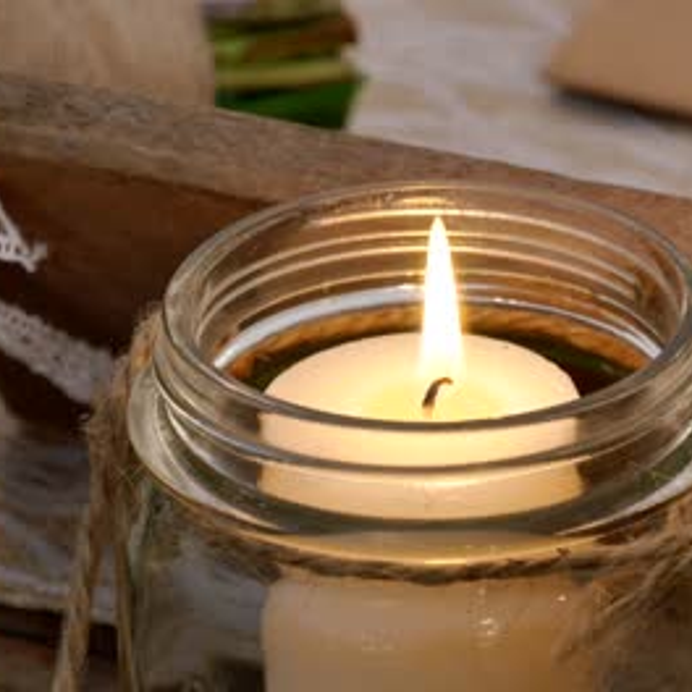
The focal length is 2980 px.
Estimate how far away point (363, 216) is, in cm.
47.1
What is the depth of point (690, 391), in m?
0.42
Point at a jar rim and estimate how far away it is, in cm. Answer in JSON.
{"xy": [465, 425], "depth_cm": 40.3}
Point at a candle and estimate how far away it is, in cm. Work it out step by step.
Position in the image: (423, 397)
Edges: (260, 431), (577, 394)
Size in pixels = √((577 − 260)² + (431 − 394)²) = 319 px
Physical size ≈ 4.8 cm
Depth = focal length × physical size ÷ size in pixels = 2980 × 4.8 ÷ 319 = 44.8 cm
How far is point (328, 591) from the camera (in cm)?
42.1
